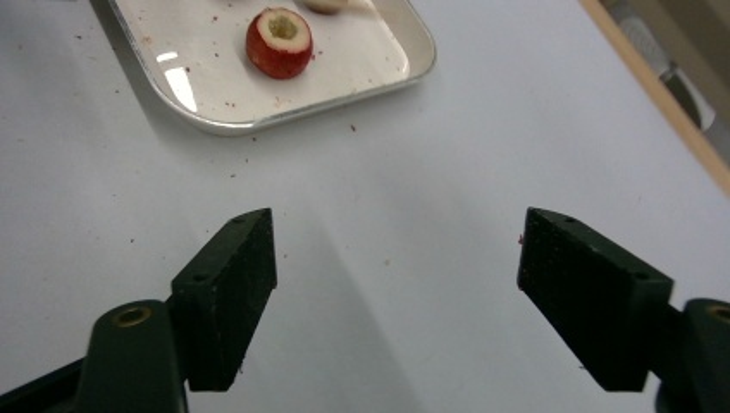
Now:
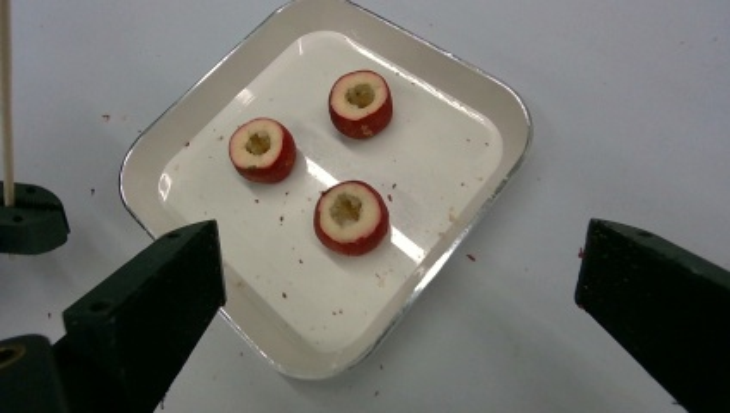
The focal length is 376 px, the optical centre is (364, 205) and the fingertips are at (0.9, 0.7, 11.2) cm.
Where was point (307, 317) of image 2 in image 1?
[201, 94]
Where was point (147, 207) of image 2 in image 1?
out of view
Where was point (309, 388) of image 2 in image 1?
[172, 141]
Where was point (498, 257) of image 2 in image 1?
[371, 137]
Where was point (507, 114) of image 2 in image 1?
[420, 56]
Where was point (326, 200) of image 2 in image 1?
[270, 13]
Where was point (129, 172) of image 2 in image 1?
out of view
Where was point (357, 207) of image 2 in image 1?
[291, 35]
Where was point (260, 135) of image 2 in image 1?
out of view
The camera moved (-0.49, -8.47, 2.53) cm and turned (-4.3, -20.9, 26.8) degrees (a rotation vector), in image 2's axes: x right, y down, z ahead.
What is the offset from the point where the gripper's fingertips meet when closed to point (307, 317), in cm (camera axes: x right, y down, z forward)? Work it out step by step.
In image 1: (201, 94)
Lens distortion: small
Without the rotation = (201, 94) rotated by (4.3, 20.9, -26.8) degrees = (307, 125)
Parallax in y = 125 - 317 = -192 px
Pixels from centre = 125 - 205 = -80 px
Depth = (focal length * move down - pixels from centre * move ahead) / parallax = (376 * (-8.47) - (-80) * 2.53) / (-192) = (-3184.72 - (-202.4)) / (-192) = -2982.32 / (-192) = 15.5 cm
Right of the camera = (x - centre x) * depth / focal length = (307 - 364) * 15.5 / 376 = -2.3 cm
Down from the camera = (y - centre y) * depth / focal length = (317 - 205) * 15.5 / 376 = 4.6 cm
Offset = (right, down, depth) - fingertips = (-2.3, 4.6, 15.5) - (0.9, 0.7, 11.2) = (-3.2, 3.9, 4.3) cm
Between the fingers? no
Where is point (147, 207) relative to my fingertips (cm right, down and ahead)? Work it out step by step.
In image 1: out of view, so can't triangulate
Depth ≈ 17.6 cm
Right of the camera = (x - centre x) * depth / focal length = (147 - 364) * 17.6 / 376 = -10.2 cm
Down from the camera = (y - centre y) * depth / focal length = (207 - 205) * 17.6 / 376 = 0.1 cm
Offset = (right, down, depth) - fingertips = (-10.2, 0.1, 17.6) - (0.9, 0.7, 11.2) = (-11.1, -0.6, 6.4) cm
Between the fingers? no
